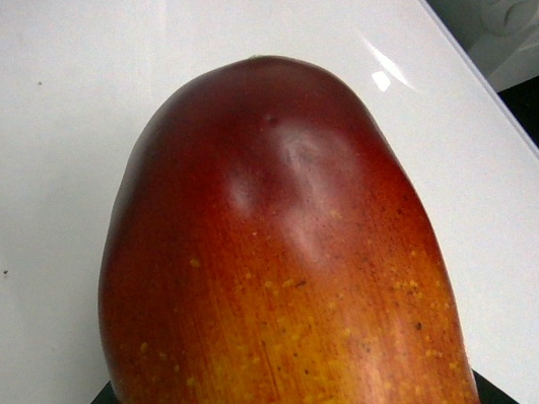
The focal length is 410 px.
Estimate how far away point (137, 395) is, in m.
0.06
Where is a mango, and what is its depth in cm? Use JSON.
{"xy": [288, 272], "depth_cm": 6.0}
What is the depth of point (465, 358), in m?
0.07
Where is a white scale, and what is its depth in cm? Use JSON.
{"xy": [3, 190], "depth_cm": 12.7}
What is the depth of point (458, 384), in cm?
6.4
